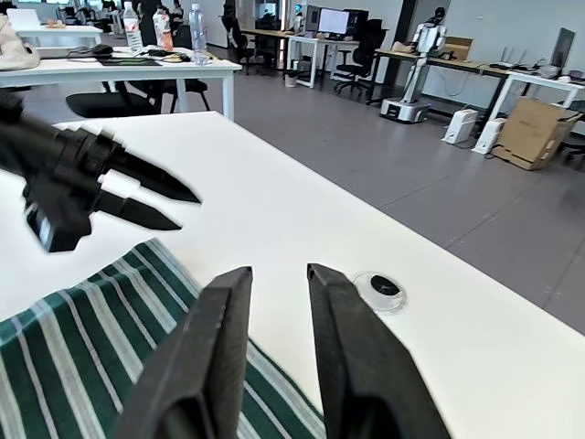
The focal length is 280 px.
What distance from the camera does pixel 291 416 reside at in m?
0.204

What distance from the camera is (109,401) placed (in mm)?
197

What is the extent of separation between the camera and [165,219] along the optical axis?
281mm

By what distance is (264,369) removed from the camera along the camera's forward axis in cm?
22.9

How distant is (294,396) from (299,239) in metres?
0.204

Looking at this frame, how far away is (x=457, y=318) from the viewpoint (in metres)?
0.295

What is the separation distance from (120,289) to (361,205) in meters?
0.355

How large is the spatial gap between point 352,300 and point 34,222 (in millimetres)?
267

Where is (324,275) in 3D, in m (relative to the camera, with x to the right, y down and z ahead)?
(0.010, 0.011, 0.082)

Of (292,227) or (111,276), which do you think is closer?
(111,276)

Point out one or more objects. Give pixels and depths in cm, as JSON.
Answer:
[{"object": "hem", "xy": [137, 251], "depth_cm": 31.5}]

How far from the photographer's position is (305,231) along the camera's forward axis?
15.52 inches

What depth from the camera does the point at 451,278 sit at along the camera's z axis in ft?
1.116

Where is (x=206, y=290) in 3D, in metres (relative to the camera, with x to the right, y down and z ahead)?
(-0.023, 0.014, 0.076)

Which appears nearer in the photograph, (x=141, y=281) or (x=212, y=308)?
(x=212, y=308)

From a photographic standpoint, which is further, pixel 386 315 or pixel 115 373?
pixel 386 315

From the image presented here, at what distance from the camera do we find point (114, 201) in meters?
0.251

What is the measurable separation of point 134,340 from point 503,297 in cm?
38.9
